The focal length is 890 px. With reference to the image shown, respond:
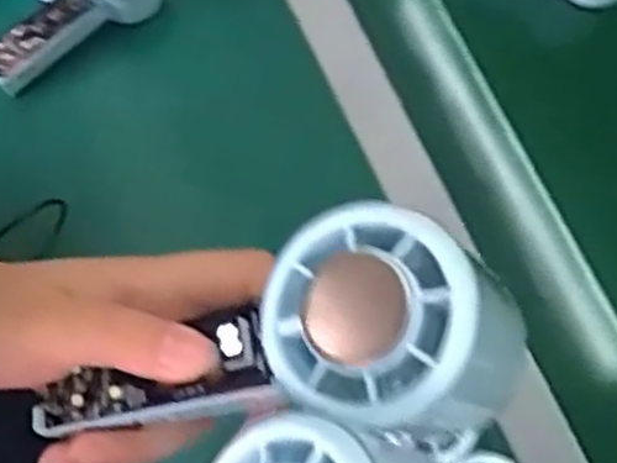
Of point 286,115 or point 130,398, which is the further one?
point 286,115

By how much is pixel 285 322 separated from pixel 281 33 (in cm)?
47.7

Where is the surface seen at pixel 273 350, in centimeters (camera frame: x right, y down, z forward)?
(-1.0, 3.2, 24.1)

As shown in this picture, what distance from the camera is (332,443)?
0.20 metres

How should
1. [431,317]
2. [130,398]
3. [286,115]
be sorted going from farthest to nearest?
[286,115] > [130,398] > [431,317]

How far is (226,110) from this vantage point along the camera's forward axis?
2.320 feet

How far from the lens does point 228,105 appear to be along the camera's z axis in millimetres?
706

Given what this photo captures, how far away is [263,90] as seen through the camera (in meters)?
0.70

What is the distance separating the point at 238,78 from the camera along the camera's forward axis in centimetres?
70.0

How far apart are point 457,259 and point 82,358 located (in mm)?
116

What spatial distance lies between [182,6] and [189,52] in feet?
0.12

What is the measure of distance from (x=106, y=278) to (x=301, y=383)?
8.4 centimetres

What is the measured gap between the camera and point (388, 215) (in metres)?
0.24

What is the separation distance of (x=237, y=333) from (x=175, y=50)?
49.0 centimetres

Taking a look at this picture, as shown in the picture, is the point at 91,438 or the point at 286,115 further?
the point at 286,115

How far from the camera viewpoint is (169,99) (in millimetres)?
712

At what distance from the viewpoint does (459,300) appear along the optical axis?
0.23 m

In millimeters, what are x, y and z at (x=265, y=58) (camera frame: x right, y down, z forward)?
(-34, -135, 692)

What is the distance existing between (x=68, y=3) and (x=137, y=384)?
42.8cm

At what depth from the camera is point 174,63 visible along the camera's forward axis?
70.6 centimetres

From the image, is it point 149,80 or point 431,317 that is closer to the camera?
point 431,317

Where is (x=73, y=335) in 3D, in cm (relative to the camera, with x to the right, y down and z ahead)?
(-7.2, 3.2, 26.6)

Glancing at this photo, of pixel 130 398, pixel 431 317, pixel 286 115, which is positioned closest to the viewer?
pixel 431 317
